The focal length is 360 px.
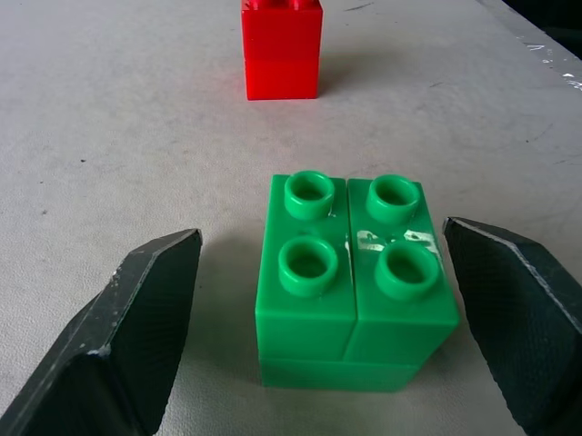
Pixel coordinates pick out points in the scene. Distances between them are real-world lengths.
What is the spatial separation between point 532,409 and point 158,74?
185mm

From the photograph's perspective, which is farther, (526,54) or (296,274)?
(526,54)

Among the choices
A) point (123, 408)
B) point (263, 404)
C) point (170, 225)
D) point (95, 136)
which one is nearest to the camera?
point (123, 408)

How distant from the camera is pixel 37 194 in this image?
0.120m

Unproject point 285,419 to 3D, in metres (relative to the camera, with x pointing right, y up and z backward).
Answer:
(-0.001, -0.046, -0.081)

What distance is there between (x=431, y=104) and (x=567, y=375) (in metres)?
0.130

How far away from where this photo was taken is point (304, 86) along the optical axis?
0.156 m

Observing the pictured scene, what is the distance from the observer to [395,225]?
0.080m

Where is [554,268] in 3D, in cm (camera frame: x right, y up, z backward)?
(4.9, -0.9, -6.6)

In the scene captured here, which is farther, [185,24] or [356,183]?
[185,24]

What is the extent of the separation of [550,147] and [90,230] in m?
0.175

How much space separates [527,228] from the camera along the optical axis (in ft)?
0.383

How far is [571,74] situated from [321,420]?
20.3 cm

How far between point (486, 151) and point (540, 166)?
0.020 m

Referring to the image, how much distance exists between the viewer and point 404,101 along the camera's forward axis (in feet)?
0.524

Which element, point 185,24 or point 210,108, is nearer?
point 210,108

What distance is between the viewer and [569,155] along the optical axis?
14.1cm

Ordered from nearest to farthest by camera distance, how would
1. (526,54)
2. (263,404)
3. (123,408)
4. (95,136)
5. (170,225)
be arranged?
(123,408) < (263,404) < (170,225) < (95,136) < (526,54)

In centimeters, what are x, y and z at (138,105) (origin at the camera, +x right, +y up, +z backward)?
(-6.6, 5.0, -15.5)

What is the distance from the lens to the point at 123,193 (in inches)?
4.79

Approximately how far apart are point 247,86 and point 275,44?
0.076 feet

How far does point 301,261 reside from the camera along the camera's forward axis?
7.2 cm

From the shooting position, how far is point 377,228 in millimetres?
79
